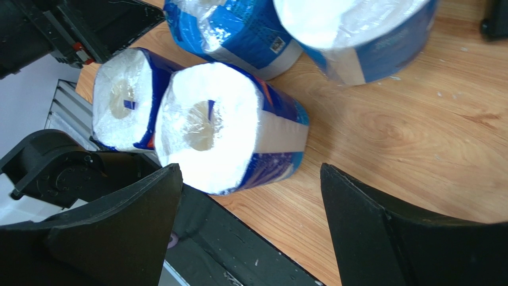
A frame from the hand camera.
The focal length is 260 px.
To push the blue-wrapped paper roll at (133, 76) toward the white roll at (362, 37), which side of the blue-wrapped paper roll at (133, 76) does my hand go on, left or right, from the camera's view? Answer in JSON. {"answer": "left"}
Sweeping the blue-wrapped paper roll at (133, 76) closer to the white roll at (362, 37): fingers go on which side of the blue-wrapped paper roll at (133, 76), left or right, in the camera view? Answer in JSON. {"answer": "left"}
Would the blue-wrapped paper roll at (133, 76) need a longer hook than the white roll at (362, 37) to pull it in to the camera? Answer in JSON. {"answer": "yes"}
